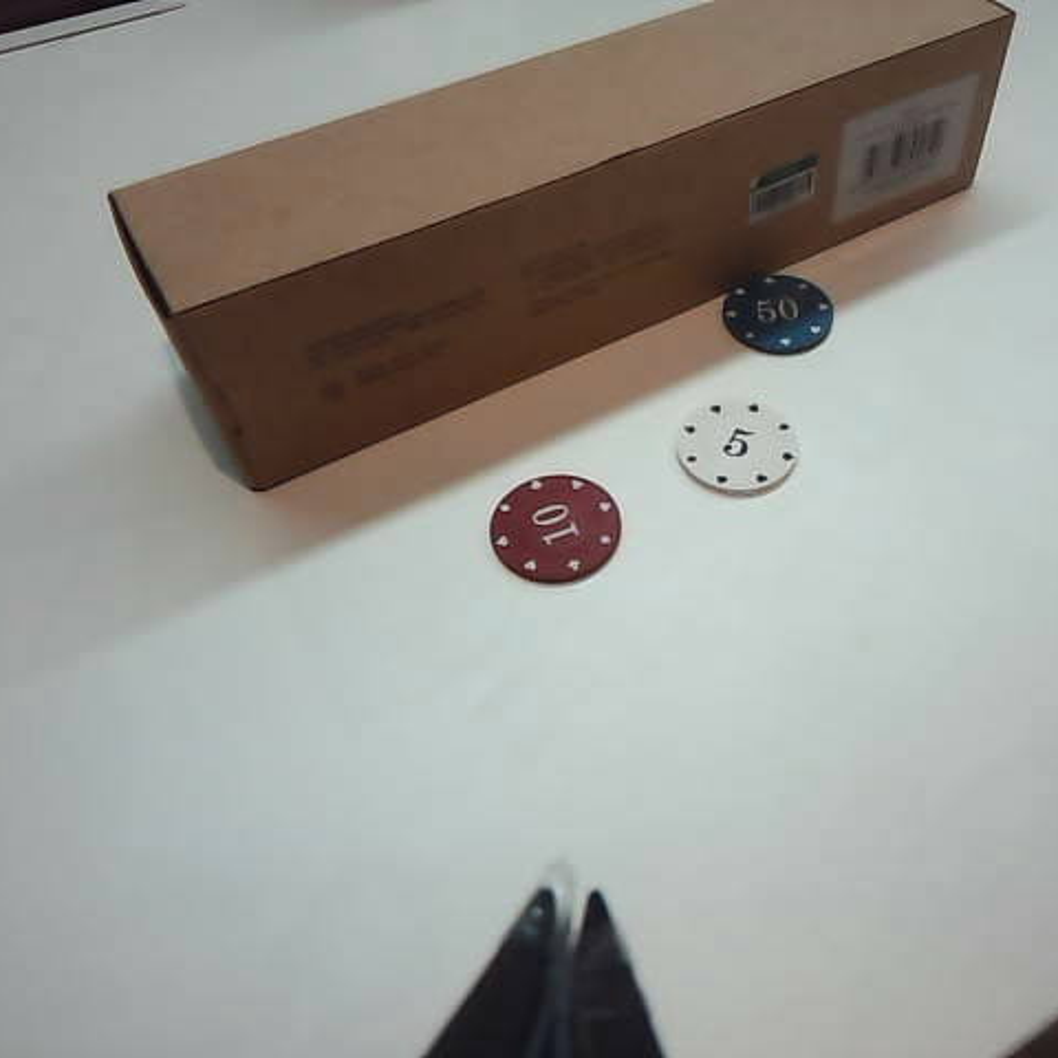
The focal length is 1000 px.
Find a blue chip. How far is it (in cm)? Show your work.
Location: (772, 314)
Edges: (724, 314), (832, 314)
Size in the image = 832 - 724 = 108 px
Real size ≈ 3.7 cm
Depth = focal length × real size / size in the image = 1000 × 3.7 / 108 = 34.3 cm
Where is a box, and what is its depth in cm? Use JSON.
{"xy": [371, 270], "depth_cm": 27.0}
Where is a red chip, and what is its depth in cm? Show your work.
Location: (558, 523)
Edges: (490, 530), (620, 530)
Size in the image = 620 - 490 = 130 px
Real size ≈ 3.8 cm
Depth = focal length × real size / size in the image = 1000 × 3.8 / 130 = 29.2 cm
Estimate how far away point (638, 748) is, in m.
0.250
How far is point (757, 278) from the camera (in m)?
0.357
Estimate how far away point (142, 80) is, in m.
0.438
